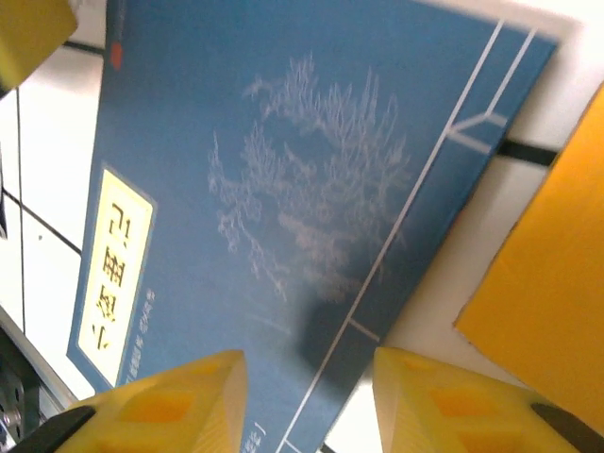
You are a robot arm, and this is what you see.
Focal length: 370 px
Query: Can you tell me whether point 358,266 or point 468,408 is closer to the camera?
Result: point 468,408
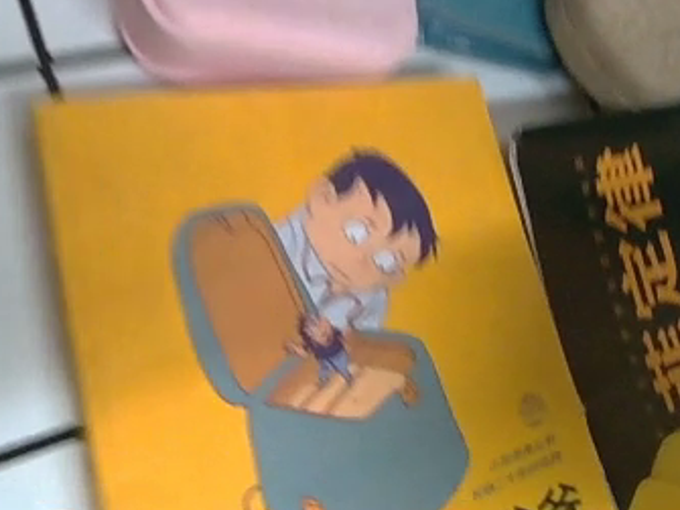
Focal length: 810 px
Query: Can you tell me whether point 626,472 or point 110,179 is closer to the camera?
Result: point 110,179
